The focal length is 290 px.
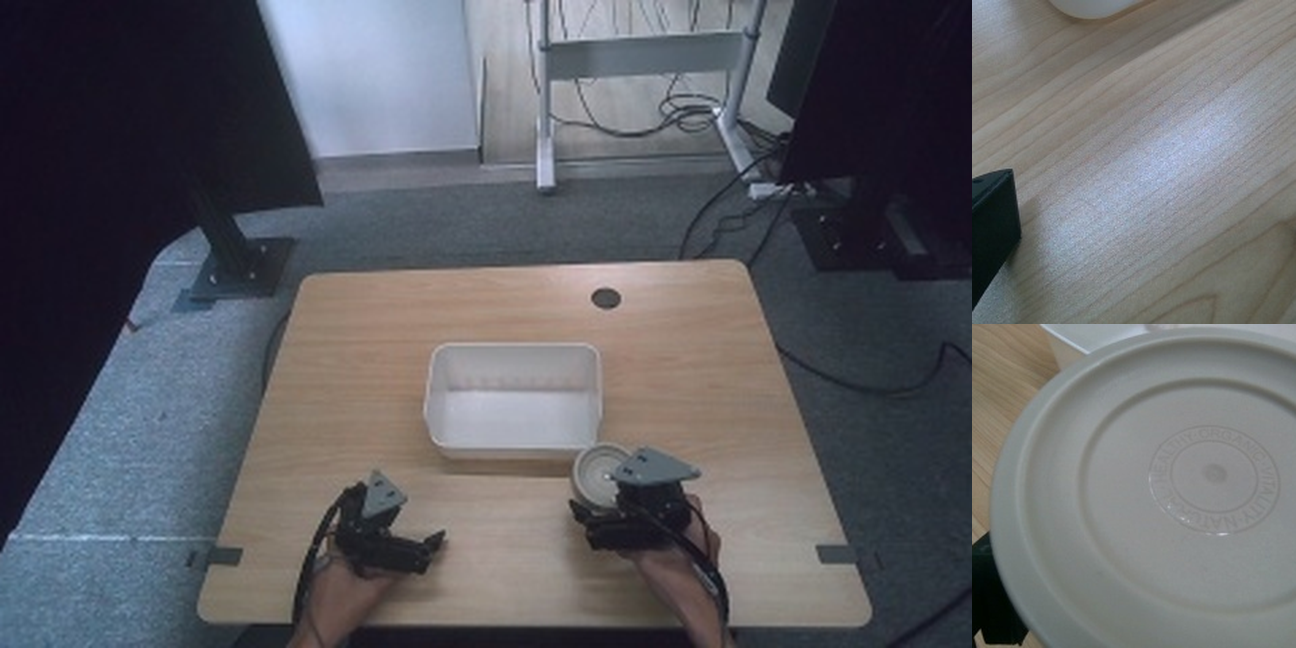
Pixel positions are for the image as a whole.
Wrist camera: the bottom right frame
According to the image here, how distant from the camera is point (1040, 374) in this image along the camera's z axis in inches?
11.19

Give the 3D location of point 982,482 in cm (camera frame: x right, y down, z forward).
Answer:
(-10.2, -0.2, 21.1)

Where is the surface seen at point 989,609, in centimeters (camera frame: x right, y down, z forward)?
(-2.9, 2.5, 6.3)

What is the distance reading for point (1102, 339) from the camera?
28.8 cm

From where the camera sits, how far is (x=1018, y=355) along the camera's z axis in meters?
0.31

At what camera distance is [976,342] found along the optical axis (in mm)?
326

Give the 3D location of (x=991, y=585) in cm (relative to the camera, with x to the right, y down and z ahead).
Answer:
(-2.9, 2.0, 6.3)

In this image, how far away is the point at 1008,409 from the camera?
0.842ft

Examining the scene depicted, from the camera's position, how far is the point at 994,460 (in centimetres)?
22.3

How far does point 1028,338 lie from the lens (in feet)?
1.07

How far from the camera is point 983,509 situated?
19.8 cm

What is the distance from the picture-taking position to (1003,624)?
0.06 metres
